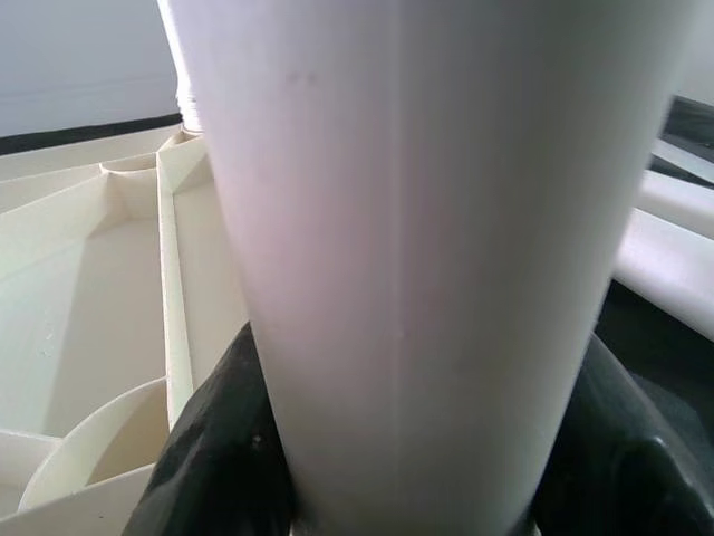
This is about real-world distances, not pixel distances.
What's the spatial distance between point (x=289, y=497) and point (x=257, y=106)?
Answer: 2 inches.
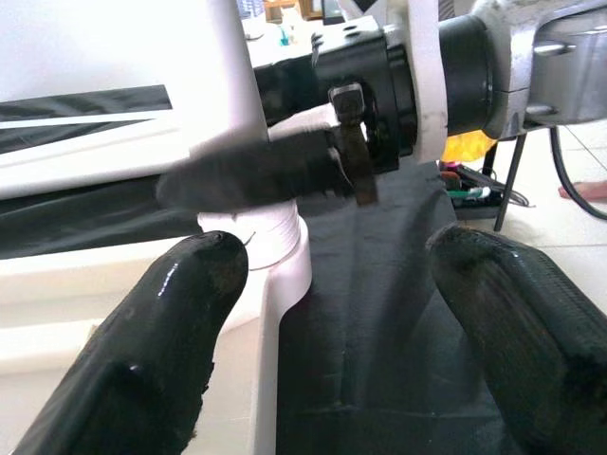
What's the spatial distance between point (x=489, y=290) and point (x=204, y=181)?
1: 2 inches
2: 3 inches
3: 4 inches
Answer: 3: 4 inches
